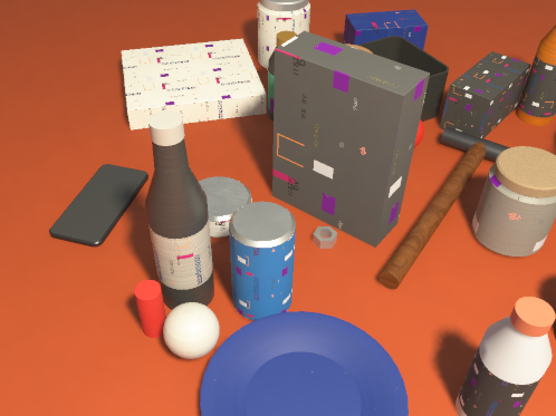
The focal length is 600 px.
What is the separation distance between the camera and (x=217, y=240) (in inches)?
28.92

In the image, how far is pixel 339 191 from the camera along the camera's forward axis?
0.714 meters

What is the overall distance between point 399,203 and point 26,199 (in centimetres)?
48.6

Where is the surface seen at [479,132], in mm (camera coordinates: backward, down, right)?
(-882, -111, 294)

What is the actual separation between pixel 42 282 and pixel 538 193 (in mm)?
563

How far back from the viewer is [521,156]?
0.692 m

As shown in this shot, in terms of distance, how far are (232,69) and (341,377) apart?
57.2 centimetres

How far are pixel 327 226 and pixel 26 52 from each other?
0.700 metres

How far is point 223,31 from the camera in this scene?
116.2 centimetres

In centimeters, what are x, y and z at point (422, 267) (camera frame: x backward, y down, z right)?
(-70.7, 7.0, 17.1)

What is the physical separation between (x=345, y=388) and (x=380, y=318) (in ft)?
0.331

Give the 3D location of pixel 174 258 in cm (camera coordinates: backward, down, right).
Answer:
(-59.0, 5.0, -10.3)

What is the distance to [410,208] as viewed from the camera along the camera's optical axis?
78.6 cm

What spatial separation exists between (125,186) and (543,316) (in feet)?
1.769

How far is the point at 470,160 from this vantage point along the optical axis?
82.4 cm

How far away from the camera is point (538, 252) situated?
72.9cm

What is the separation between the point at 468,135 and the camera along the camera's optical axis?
0.866 m

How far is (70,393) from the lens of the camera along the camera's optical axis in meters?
0.572
